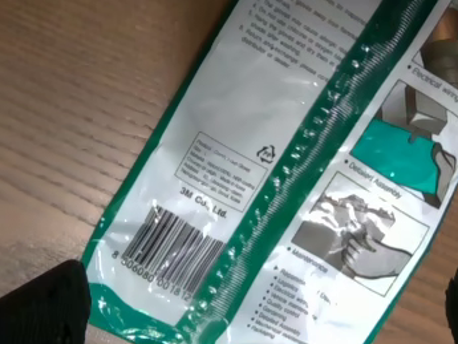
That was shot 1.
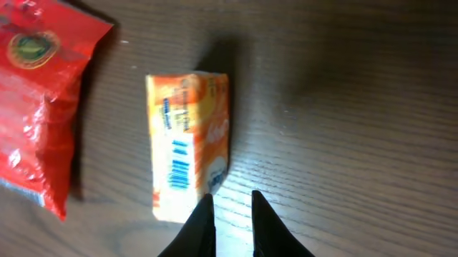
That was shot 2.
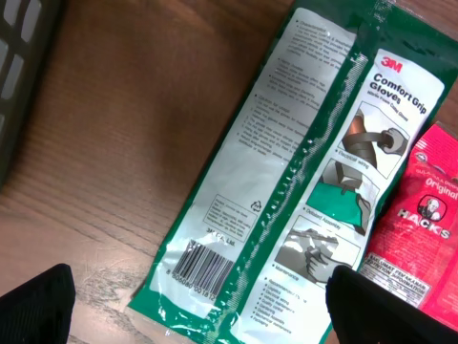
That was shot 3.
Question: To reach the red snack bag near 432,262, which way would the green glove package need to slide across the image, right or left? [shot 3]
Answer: right

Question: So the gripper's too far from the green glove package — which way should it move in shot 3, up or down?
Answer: up

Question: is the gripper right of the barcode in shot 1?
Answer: Yes

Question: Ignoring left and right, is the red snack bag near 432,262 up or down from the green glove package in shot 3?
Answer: down

